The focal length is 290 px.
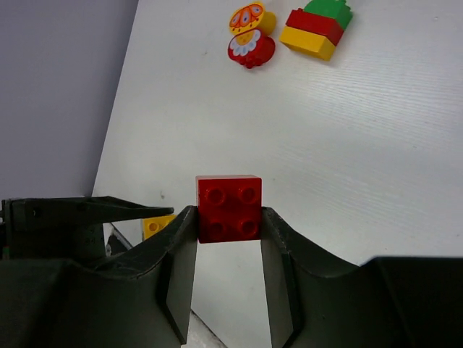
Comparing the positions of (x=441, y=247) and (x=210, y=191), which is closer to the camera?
(x=210, y=191)

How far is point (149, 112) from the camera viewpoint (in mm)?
599

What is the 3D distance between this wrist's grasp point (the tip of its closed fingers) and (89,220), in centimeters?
14.1

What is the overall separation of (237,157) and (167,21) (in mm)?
350

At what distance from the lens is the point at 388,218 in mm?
295

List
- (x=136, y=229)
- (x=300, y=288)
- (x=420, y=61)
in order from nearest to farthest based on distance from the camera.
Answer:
(x=300, y=288), (x=420, y=61), (x=136, y=229)

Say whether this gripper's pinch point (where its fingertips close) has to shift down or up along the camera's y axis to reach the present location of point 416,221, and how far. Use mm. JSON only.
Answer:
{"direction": "down", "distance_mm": 27}

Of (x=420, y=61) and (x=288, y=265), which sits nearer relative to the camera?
(x=288, y=265)

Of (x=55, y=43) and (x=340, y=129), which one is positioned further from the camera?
(x=55, y=43)

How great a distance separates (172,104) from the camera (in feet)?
1.799

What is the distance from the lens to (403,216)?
0.937 ft

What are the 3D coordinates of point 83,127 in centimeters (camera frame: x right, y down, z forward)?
(-37.0, -11.4, 72.0)

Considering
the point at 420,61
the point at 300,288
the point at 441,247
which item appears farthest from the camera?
the point at 420,61

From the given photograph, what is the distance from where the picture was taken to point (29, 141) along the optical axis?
2.126 feet

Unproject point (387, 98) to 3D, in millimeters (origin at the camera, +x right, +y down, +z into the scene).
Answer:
(170, -80, 303)

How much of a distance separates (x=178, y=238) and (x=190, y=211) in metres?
0.036

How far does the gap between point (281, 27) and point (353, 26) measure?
0.340 ft

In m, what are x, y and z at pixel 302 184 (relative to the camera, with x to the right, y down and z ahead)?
(0.093, 0.014, 0.362)

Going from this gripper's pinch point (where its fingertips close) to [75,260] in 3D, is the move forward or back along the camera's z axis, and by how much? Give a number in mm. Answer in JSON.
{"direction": "forward", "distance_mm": 96}

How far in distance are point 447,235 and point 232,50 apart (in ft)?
1.123

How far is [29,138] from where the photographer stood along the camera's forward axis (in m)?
0.646

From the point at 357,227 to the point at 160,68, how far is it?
0.475 meters

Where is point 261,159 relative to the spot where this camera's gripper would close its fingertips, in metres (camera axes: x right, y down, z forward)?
(0.047, -0.039, 0.255)

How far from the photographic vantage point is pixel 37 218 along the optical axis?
0.203m

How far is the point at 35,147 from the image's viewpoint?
662 millimetres

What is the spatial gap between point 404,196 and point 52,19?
0.725 meters

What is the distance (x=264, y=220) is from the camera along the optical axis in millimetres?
127
